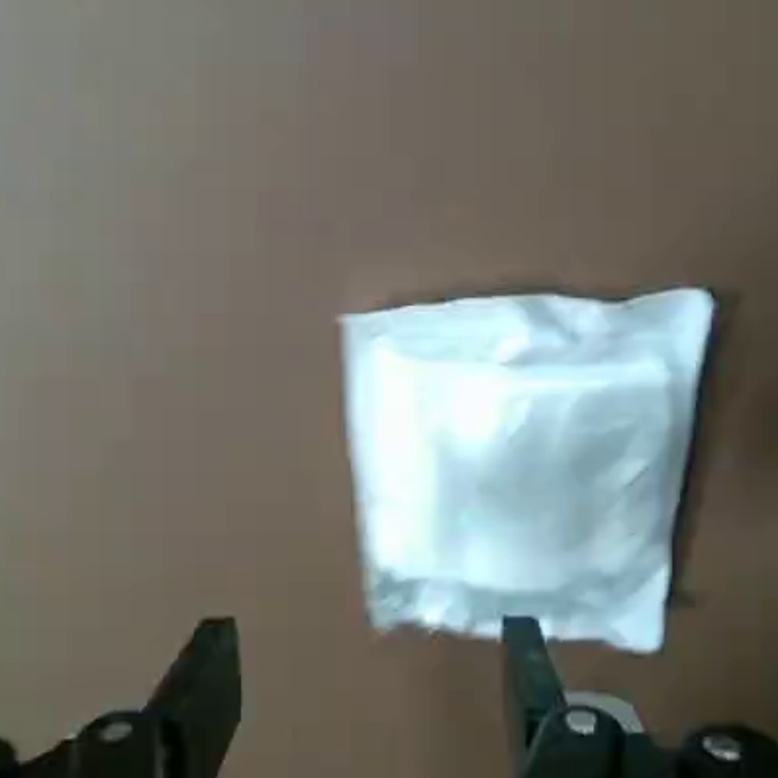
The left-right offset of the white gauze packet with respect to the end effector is 3 centimetres to the right.
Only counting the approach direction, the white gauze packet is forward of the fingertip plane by 4 centimetres.
